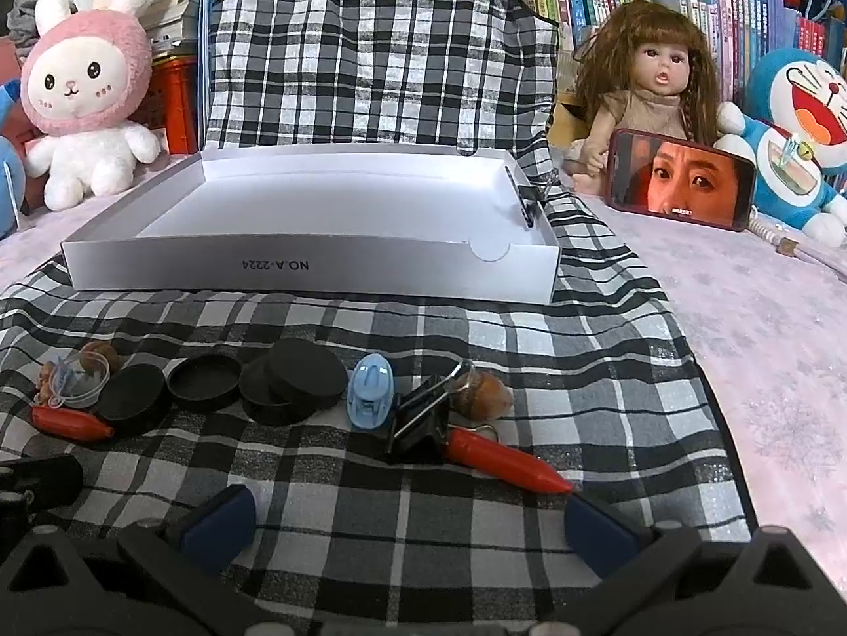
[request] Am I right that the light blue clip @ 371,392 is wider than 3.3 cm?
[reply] no
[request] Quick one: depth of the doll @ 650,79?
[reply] about 39.0 cm
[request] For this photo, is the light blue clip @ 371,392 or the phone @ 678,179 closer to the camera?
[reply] the light blue clip
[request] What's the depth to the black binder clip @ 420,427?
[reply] about 17.2 cm
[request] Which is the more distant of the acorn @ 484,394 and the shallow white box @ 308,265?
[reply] the shallow white box
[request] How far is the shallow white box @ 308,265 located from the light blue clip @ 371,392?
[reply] about 9.9 cm
